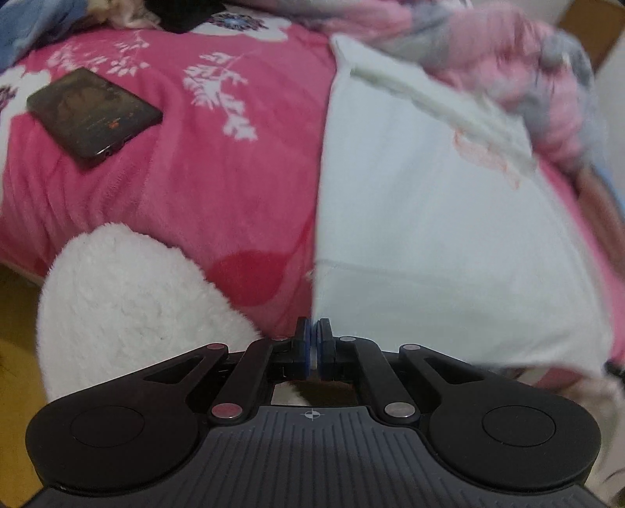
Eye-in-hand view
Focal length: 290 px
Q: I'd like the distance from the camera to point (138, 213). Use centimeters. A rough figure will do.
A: Approximately 15 cm.
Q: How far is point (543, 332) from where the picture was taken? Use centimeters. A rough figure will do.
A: It's about 20 cm away.
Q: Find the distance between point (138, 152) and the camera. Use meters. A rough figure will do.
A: 0.16 m, roughly.
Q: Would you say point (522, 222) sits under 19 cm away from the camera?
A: no
